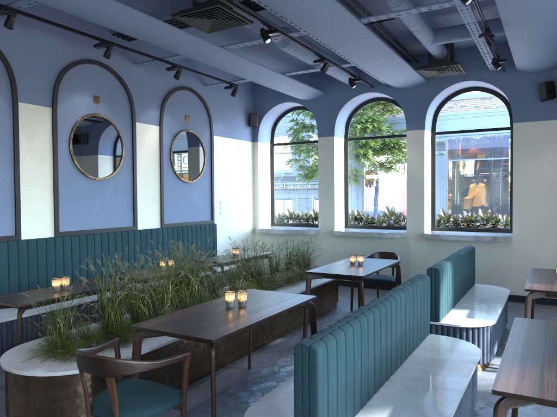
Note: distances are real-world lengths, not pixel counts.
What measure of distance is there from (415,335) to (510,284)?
4.43 m

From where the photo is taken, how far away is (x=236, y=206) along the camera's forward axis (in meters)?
9.01

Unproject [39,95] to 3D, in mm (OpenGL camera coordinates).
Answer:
(-2752, 1302, -5566)

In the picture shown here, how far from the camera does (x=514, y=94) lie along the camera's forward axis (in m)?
7.17

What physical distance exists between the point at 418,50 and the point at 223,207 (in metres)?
4.17

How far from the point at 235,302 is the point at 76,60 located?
397 cm

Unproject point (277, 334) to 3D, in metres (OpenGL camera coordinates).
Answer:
(-0.01, -1.43, -5.44)

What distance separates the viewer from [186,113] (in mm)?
7776

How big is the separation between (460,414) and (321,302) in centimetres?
347

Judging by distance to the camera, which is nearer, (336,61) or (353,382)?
(353,382)

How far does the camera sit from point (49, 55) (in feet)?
18.6

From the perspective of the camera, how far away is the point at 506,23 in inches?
201

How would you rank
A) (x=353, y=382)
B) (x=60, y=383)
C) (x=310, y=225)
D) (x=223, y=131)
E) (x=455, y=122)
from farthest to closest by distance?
(x=310, y=225)
(x=223, y=131)
(x=455, y=122)
(x=60, y=383)
(x=353, y=382)

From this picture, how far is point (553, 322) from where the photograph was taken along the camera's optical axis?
127 inches

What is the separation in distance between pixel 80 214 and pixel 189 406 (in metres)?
3.29

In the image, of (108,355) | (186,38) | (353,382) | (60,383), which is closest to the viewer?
(353,382)

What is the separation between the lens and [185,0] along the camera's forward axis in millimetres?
5599

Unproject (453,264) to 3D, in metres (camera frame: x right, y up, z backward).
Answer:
(1.80, -0.57, -4.96)

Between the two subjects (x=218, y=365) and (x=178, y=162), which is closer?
(x=218, y=365)

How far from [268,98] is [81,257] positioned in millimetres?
4844

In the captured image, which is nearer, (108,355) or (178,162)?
(108,355)

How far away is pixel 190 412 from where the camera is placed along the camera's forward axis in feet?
11.8

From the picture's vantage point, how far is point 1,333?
15.2 ft
